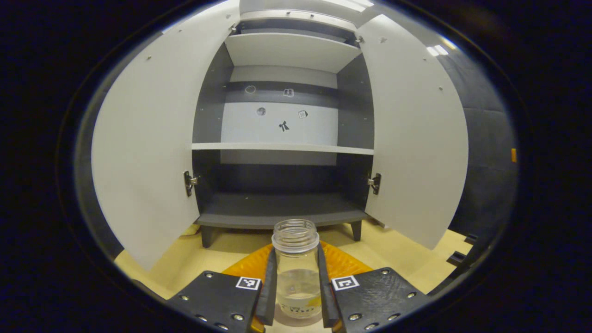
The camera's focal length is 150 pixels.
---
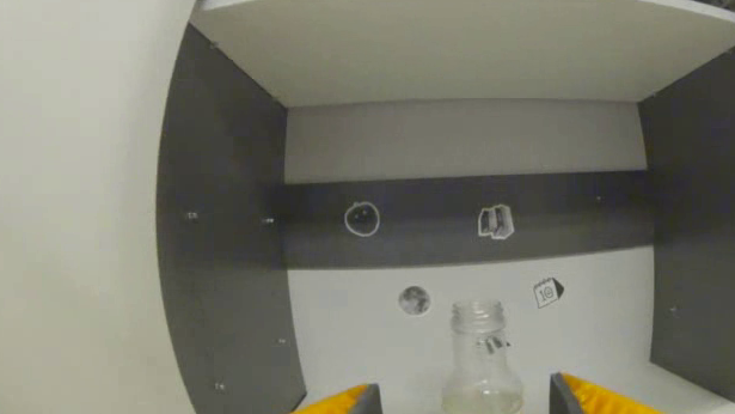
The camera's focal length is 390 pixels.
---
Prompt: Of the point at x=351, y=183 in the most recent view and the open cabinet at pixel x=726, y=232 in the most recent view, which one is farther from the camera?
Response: The point at x=351, y=183 in the most recent view.

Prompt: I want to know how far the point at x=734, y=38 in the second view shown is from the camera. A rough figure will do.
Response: 8 inches.

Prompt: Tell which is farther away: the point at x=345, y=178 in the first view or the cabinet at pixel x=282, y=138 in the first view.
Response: The cabinet at pixel x=282, y=138 in the first view.

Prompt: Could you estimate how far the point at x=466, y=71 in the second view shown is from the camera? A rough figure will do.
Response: 16 inches.

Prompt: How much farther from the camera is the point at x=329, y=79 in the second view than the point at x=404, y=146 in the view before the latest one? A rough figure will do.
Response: 8 inches.

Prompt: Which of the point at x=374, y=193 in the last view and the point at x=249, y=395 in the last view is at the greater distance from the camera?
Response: The point at x=374, y=193 in the last view.

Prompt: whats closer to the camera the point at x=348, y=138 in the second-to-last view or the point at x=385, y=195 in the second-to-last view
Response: The point at x=385, y=195 in the second-to-last view.

